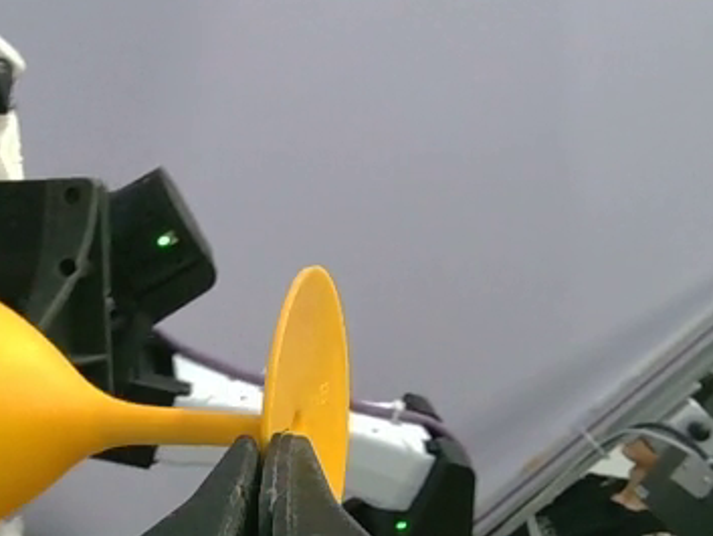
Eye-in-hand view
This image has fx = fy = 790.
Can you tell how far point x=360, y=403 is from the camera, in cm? 52.6cm
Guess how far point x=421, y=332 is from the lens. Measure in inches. 36.1in
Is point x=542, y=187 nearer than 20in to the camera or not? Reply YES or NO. NO
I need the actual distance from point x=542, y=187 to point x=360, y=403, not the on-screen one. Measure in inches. 18.3in
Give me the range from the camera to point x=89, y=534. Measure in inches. 34.4in
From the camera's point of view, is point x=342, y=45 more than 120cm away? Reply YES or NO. NO
